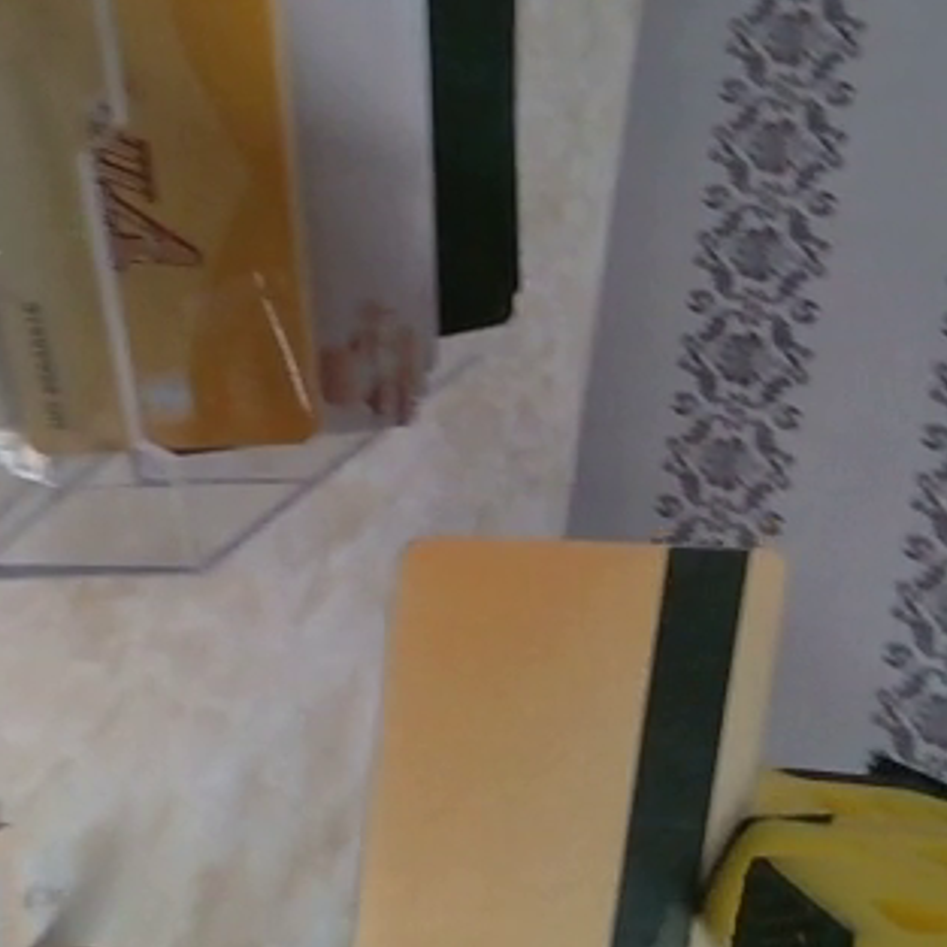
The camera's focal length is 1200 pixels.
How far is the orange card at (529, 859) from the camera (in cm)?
14.3
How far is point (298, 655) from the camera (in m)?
0.36
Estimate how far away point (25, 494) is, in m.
0.23
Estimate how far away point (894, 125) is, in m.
0.63
